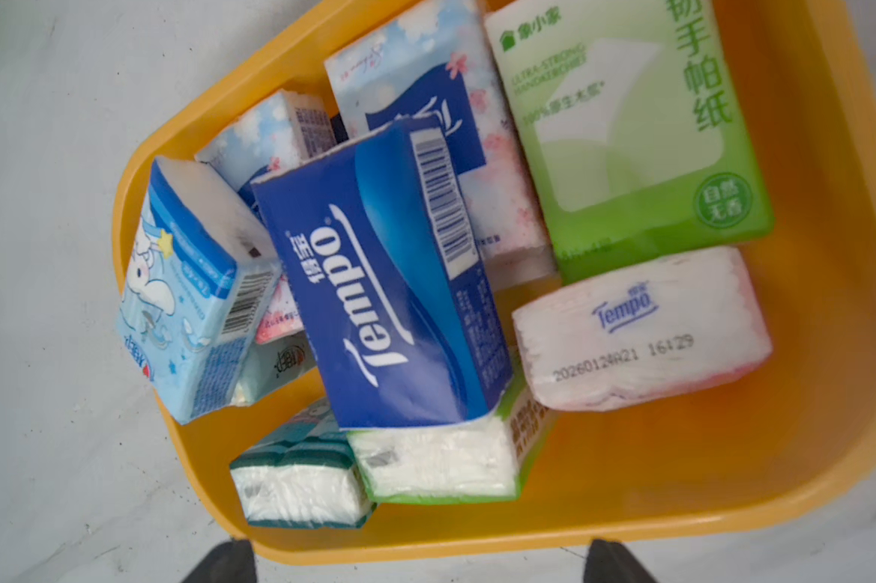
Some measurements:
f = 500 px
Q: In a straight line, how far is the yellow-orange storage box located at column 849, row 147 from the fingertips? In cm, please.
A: 12.2
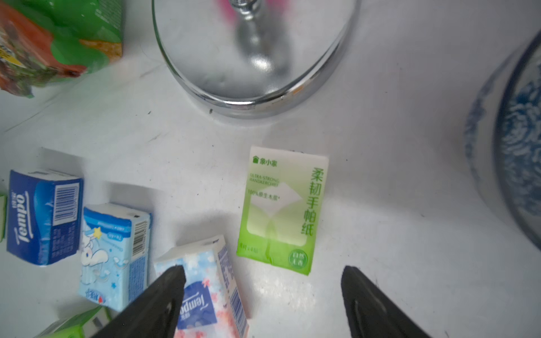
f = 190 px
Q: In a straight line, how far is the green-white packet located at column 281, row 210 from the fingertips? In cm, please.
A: 3.9
